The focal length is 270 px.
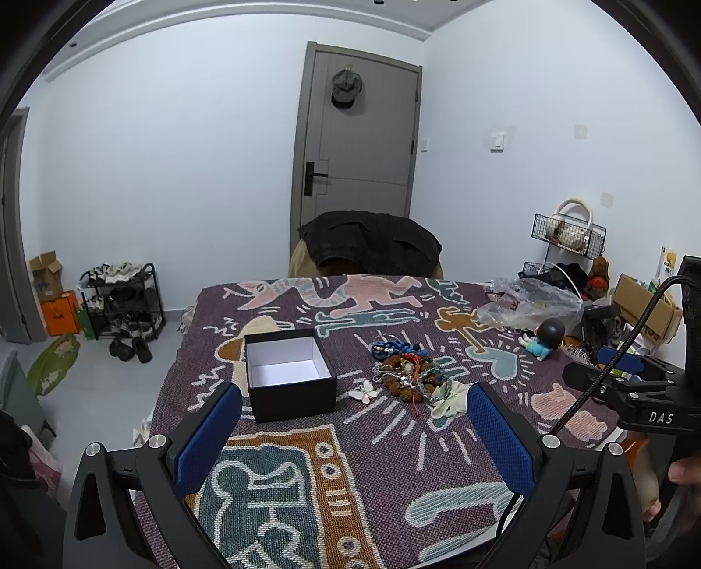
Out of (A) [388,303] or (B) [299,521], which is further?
(A) [388,303]

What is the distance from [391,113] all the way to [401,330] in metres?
1.786

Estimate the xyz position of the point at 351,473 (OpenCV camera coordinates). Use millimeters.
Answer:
(-2, 178, 243)

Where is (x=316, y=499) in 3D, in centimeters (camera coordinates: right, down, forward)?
(-3.5, 19.1, 21.2)

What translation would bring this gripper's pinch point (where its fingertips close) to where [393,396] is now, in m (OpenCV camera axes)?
(0.057, 0.094, 0.229)

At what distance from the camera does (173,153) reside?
1263 millimetres

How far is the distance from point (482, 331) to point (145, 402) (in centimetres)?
154.4

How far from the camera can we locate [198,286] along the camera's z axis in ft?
5.644

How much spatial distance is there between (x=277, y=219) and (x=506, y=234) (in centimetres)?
140.1

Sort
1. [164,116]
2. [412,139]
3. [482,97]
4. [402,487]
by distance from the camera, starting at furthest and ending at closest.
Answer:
[412,139] → [164,116] → [482,97] → [402,487]

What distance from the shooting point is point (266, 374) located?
373 millimetres

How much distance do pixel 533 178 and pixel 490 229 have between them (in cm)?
37.5

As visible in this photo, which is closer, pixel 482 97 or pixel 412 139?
pixel 482 97

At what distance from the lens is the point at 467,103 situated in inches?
45.09

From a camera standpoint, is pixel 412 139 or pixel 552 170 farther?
pixel 412 139

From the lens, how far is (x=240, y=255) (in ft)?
5.697

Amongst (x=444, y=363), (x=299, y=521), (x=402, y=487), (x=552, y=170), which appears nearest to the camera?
(x=299, y=521)

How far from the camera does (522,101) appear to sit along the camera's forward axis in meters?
0.802

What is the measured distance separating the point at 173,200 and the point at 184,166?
236 millimetres

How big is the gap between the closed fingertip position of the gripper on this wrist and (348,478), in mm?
180

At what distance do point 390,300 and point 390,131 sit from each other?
159.2 centimetres

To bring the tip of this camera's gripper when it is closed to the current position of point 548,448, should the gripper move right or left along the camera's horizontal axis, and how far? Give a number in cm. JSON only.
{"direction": "right", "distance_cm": 6.2}

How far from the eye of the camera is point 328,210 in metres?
1.790

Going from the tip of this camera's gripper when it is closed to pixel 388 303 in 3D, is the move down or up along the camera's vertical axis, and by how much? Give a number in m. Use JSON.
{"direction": "up", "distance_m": 0.036}

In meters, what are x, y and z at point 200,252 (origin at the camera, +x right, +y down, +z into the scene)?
(-1.052, -0.359, 1.623)

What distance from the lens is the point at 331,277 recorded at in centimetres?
66.4

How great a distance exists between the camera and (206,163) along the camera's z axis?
138.2 centimetres
